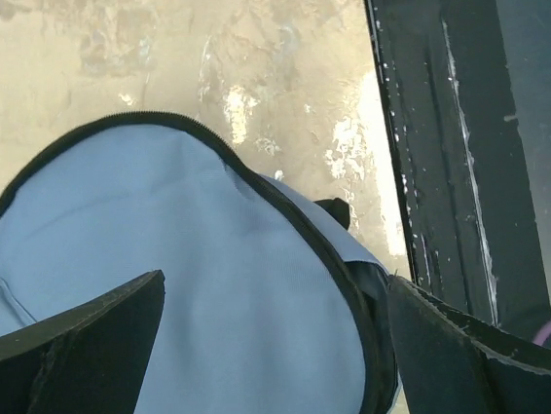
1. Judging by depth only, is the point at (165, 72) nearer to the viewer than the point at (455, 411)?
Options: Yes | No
No
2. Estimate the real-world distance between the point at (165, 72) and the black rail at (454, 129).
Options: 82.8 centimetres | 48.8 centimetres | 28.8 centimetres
28.8 centimetres
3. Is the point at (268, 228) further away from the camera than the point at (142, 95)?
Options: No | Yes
No
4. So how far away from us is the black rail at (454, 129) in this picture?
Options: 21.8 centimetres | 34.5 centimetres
34.5 centimetres
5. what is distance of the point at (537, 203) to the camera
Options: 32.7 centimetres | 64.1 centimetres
32.7 centimetres
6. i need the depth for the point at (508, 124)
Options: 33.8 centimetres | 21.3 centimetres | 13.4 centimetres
33.8 centimetres
